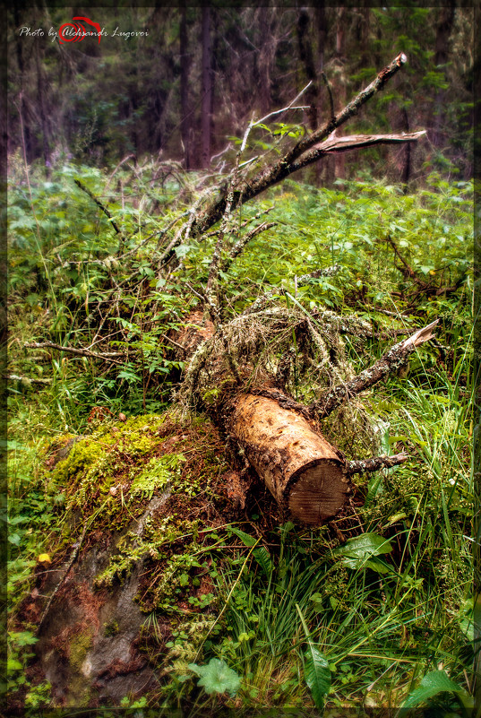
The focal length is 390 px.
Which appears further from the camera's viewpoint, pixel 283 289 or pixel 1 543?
pixel 283 289

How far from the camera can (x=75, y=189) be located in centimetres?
307

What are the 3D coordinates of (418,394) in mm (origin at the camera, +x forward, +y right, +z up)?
(2160, 989, -199)

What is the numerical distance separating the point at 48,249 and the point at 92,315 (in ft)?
2.48

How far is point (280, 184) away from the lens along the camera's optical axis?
6211 millimetres

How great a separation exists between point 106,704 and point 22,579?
1.84 feet

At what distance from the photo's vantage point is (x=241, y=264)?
296 cm

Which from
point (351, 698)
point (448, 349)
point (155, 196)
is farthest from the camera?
point (155, 196)

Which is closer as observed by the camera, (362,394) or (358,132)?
(362,394)

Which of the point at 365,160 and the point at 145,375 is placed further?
the point at 365,160

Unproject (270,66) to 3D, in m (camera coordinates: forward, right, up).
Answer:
(6.69, 0.52, 5.02)

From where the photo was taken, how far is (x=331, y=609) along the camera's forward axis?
140 centimetres

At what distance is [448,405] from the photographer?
6.57 ft

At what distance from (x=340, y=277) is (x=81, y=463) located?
1915 mm

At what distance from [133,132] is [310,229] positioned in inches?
236

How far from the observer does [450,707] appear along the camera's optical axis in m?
1.04

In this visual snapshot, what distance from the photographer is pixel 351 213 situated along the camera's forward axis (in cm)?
316

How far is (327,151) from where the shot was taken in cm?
283

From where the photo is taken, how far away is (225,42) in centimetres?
656

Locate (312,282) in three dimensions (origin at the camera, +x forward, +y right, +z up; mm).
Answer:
(2193, 404, 429)

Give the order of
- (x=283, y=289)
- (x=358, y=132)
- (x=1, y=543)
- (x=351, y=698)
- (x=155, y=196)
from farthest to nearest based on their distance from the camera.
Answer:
1. (x=358, y=132)
2. (x=155, y=196)
3. (x=283, y=289)
4. (x=1, y=543)
5. (x=351, y=698)

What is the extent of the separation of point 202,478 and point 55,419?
3.76 feet

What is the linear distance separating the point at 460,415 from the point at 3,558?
6.84 feet
